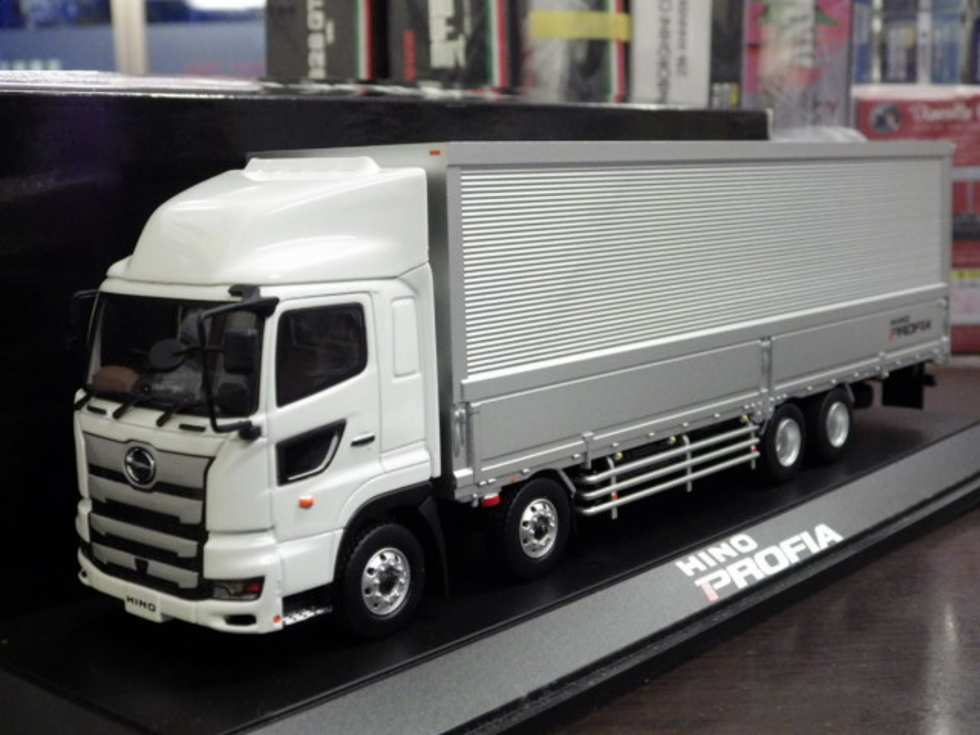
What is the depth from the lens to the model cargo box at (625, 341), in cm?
36.5
